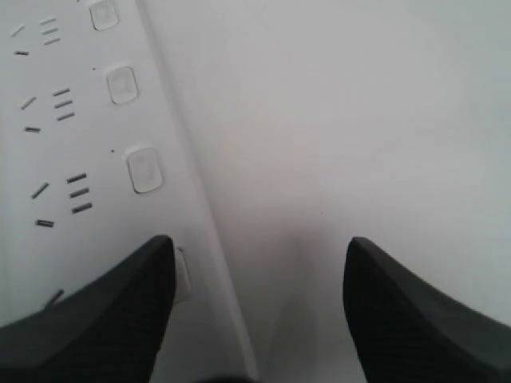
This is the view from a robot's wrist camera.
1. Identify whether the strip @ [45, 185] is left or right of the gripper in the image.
Left.
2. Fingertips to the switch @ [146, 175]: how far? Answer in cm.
6.0 centimeters.
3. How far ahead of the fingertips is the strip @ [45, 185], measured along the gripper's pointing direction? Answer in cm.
4.1 centimeters.
